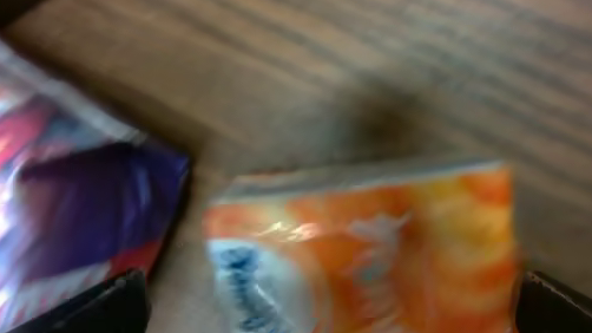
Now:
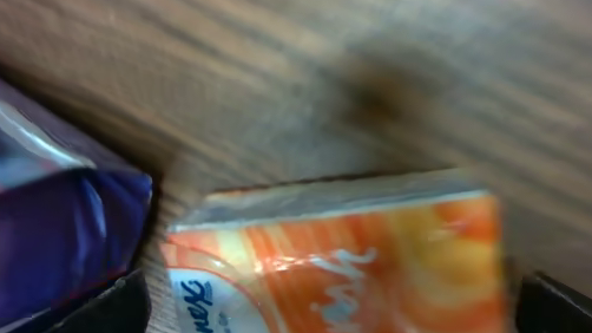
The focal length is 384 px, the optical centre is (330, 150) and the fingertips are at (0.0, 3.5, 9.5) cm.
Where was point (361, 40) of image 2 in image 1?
[375, 36]
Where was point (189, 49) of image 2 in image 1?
[219, 43]
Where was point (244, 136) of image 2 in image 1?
[269, 123]
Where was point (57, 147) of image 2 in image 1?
[108, 124]
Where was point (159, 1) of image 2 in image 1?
[193, 2]
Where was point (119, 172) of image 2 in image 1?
[160, 151]
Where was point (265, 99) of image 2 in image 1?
[288, 89]
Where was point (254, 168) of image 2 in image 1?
[278, 153]
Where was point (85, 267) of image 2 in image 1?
[130, 232]
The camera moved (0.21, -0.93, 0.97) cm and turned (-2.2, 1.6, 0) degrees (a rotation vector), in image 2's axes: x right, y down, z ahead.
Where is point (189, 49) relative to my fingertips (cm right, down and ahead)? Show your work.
Match in image 1: (219, 43)
Lens distortion: small
Without the rotation = (219, 43) rotated by (2.2, -1.6, 0) degrees = (206, 26)
Disparity in y = 26 - 49 = -23 px
Pixels from centre = 26 - 150 = -124 px
Depth = (focal length · move down - pixels from centre · move ahead) / disparity = (384 · (-0.93) - (-124) · 0.97) / (-23) = (-357.12 - (-120.28)) / (-23) = -236.84 / (-23) = 10.3 cm
Right of the camera = (x - centre x) · depth / focal length = (189 - 330) · 10.3 / 384 = -3.8 cm
Down from the camera = (y - centre y) · depth / focal length = (49 - 150) · 10.3 / 384 = -2.7 cm
From the fingertips = (right, down, depth) - fingertips = (-3.8, -2.7, 10.3) - (0.0, 3.5, 9.5) = (-3.8, -6.2, 0.8) cm
Would the fingertips close on that exact spot? no
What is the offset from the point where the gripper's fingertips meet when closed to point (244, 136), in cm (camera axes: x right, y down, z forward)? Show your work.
Match in image 1: (269, 123)
Lens distortion: small
Without the rotation = (269, 123) rotated by (2.2, -1.6, 0) degrees = (258, 108)
Disparity in y = 108 - 136 = -28 px
Pixels from centre = 108 - 150 = -42 px
Depth = (focal length · move down - pixels from centre · move ahead) / disparity = (384 · (-0.93) - (-42) · 0.97) / (-28) = (-357.12 - (-40.74)) / (-28) = -316.38 / (-28) = 11.3 cm
Right of the camera = (x - centre x) · depth / focal length = (244 - 330) · 11.3 / 384 = -2.5 cm
Down from the camera = (y - centre y) · depth / focal length = (136 - 150) · 11.3 / 384 = -0.4 cm
From the fingertips = (right, down, depth) - fingertips = (-2.5, -0.4, 11.3) - (0.0, 3.5, 9.5) = (-2.5, -3.9, 1.8) cm
Would the fingertips close on that exact spot? no
